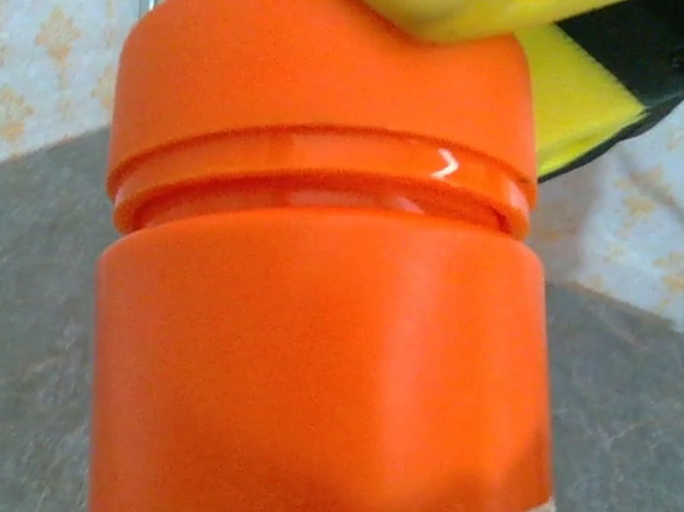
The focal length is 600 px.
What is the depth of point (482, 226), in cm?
6.1
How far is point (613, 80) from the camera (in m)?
0.112
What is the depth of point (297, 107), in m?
0.052
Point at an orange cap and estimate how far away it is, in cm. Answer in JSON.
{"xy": [262, 73], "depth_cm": 5.3}
